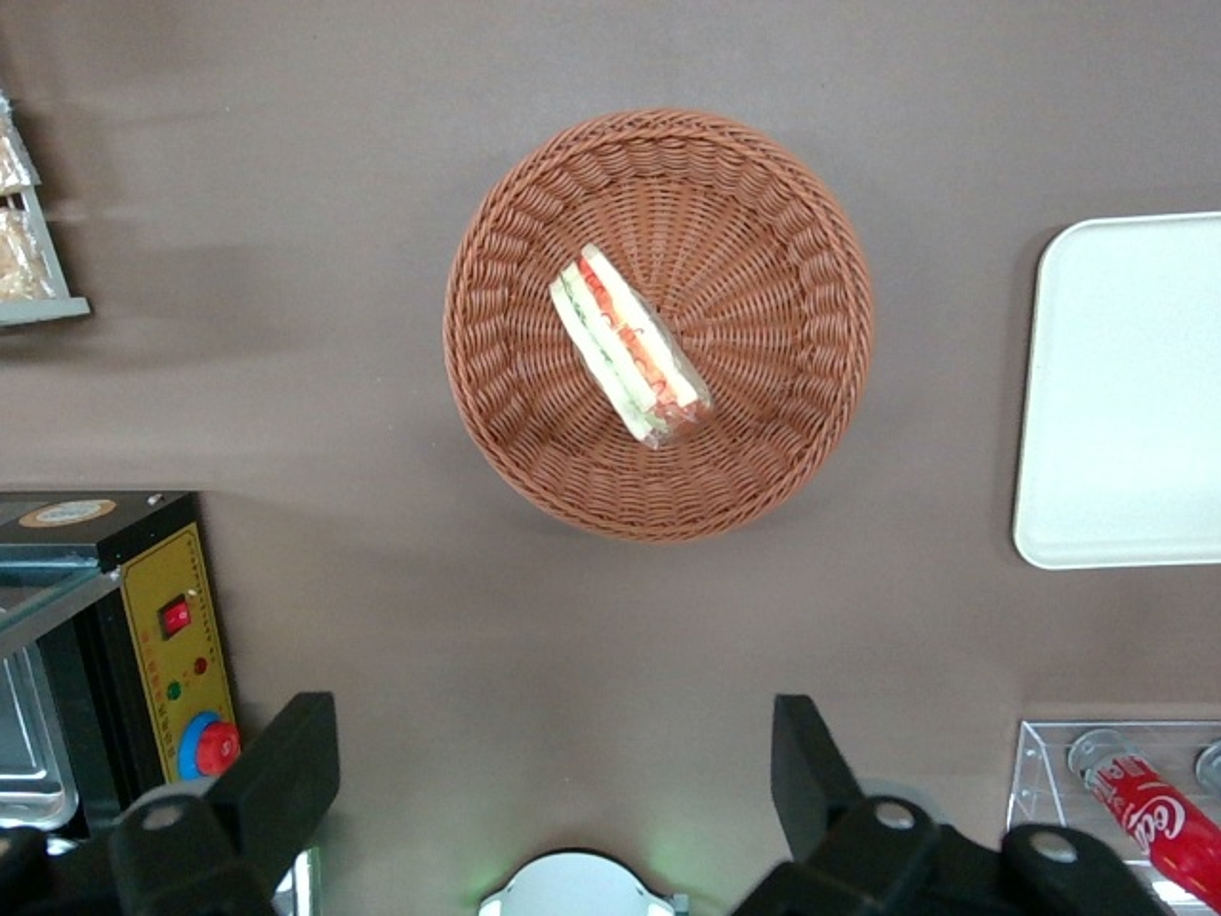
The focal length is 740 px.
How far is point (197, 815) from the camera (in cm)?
10.5
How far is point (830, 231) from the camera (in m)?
0.47
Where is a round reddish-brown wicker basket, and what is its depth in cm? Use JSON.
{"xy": [706, 214], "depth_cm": 51.8}
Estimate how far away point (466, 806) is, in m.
0.69
